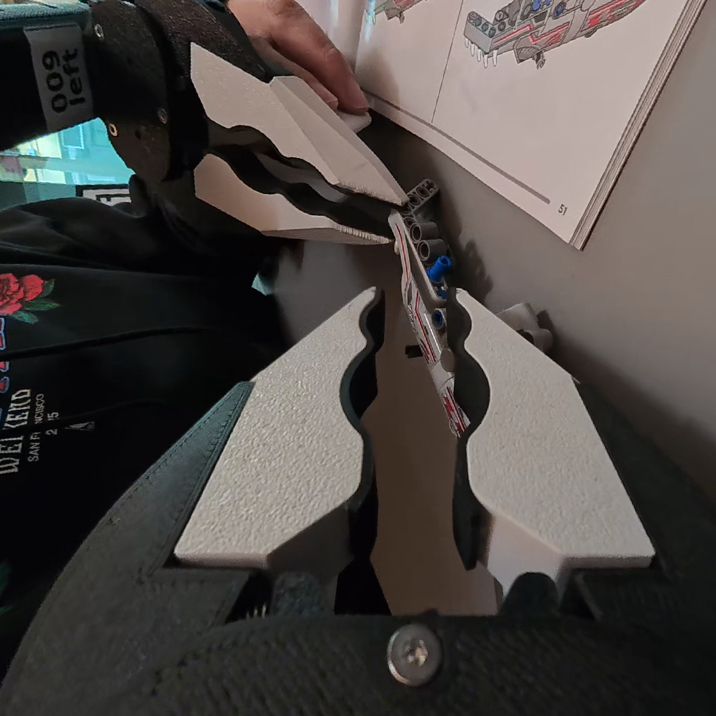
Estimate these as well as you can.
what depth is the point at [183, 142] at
From the lens, the point at [183, 142] is about 21.4 centimetres away.
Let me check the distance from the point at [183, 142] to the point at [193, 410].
The straight-line distance between the point at [183, 142] and the point at [193, 410] is 17.4 centimetres.
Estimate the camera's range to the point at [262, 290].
The distance between the lens and the point at [262, 290] is 54.2 centimetres.
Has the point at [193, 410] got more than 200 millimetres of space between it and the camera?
Yes
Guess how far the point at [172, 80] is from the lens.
Along the camera's viewing axis, the point at [172, 80] is 19.6 centimetres out.
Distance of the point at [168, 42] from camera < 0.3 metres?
Yes
